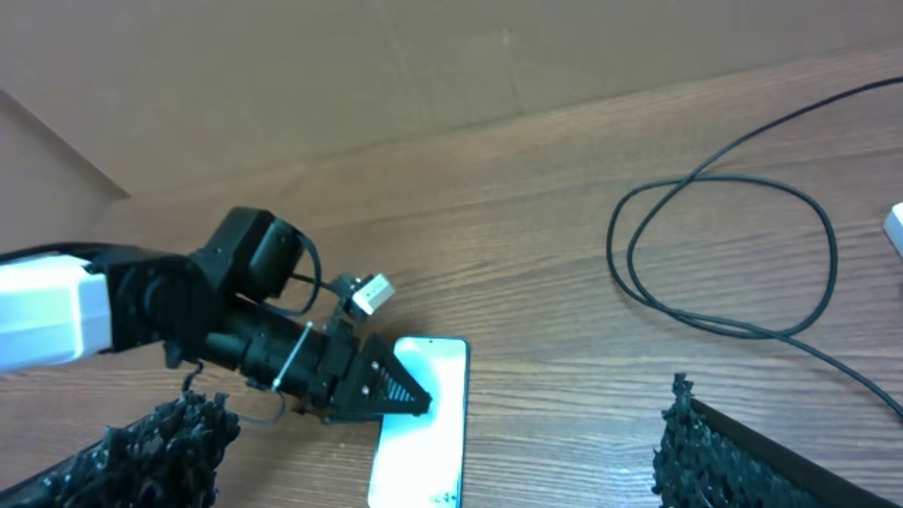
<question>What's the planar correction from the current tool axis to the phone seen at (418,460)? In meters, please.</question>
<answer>0.027 m to the left; 0.262 m down</answer>
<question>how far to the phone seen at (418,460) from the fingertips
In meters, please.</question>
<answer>0.342 m</answer>
